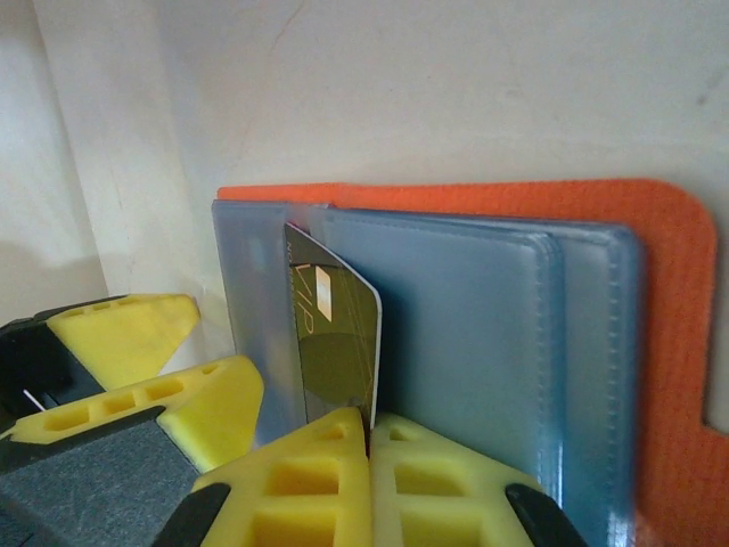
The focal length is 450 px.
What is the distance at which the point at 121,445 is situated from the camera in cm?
10.5

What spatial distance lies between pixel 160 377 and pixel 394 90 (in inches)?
4.06

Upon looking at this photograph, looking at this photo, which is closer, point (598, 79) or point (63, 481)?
point (598, 79)

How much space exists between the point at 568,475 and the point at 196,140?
0.528ft

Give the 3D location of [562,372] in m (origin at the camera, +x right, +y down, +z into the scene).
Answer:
(0.028, 0.014, 0.062)

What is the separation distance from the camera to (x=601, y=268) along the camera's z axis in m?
0.055

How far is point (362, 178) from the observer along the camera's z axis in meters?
0.095

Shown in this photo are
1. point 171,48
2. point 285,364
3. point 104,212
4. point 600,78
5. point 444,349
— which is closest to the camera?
point 600,78

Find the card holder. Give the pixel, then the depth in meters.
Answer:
[666, 343], 0.053 meters

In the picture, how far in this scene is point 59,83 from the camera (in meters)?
0.416

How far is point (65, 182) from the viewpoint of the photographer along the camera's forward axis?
0.510 metres

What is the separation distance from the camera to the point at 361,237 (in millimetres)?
91

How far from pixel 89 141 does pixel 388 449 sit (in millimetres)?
394

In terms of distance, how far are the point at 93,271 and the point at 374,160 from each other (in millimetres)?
562

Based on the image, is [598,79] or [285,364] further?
[285,364]

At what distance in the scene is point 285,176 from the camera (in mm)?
121

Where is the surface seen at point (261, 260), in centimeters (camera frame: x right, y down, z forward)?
(-3.1, -0.4, 13.6)

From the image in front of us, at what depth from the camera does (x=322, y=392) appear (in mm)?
116

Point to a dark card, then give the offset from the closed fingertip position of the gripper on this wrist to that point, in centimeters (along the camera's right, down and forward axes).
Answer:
(336, 335), offset (-0.7, -1.9, 0.9)
